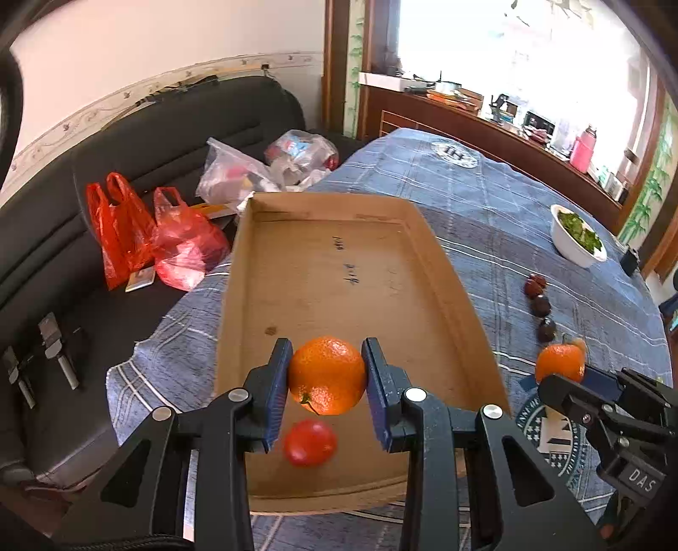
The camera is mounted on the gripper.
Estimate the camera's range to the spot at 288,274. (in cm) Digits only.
25.9

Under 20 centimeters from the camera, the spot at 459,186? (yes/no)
No

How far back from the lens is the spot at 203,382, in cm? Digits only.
17.1

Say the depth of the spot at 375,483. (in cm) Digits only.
13.9

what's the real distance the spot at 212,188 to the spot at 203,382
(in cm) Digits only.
77.1

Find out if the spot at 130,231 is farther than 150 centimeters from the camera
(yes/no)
No

